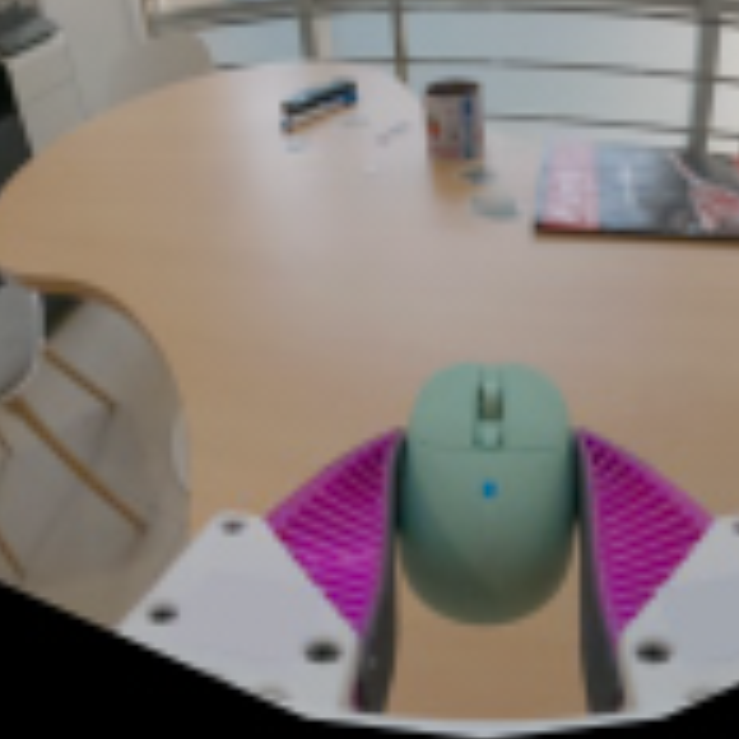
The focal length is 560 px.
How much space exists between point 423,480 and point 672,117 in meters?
2.05

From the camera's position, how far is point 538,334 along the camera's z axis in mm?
421

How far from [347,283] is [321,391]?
13.0cm

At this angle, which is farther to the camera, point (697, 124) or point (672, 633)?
point (697, 124)

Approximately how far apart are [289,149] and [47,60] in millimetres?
1396

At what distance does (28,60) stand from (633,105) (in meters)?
2.16

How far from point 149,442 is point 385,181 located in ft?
3.72

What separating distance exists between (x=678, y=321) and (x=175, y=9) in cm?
274.9

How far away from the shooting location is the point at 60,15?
1.72 m

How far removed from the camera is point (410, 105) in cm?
81.9

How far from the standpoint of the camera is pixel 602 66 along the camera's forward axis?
158.8 cm

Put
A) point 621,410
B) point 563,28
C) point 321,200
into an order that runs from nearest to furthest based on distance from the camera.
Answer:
point 621,410 → point 321,200 → point 563,28

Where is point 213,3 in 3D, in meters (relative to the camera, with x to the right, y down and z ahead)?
(-0.821, -1.612, 2.120)

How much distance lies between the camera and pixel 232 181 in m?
0.70

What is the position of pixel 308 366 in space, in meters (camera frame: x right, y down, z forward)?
(-0.048, -0.001, 0.440)

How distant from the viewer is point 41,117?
1.51 metres

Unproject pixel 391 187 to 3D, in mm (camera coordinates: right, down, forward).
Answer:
(23, -209, 623)

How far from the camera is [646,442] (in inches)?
13.04

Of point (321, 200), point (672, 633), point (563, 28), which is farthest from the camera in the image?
point (563, 28)

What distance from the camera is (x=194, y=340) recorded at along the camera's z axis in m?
0.48

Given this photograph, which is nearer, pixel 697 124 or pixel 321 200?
pixel 321 200

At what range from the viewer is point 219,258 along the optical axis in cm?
57.4

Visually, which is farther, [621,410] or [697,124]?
[697,124]
